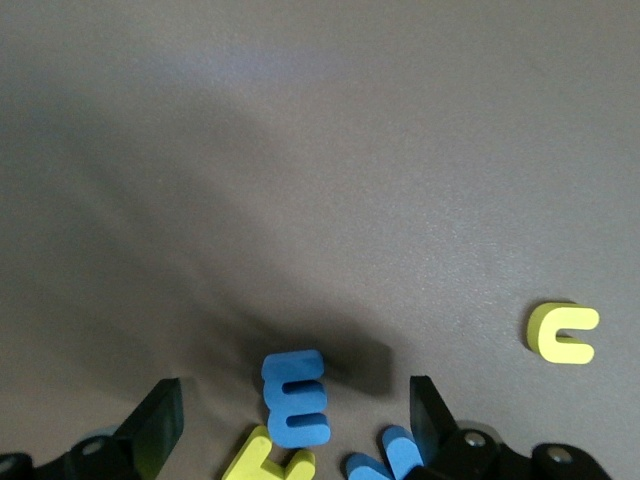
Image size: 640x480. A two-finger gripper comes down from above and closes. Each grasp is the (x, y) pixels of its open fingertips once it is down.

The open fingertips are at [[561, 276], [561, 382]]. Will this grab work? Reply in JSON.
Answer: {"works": true}

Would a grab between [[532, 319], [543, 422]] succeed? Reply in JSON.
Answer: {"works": false, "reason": "finger_hits_object"}

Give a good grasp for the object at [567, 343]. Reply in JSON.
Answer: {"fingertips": [[503, 330], [611, 331]]}

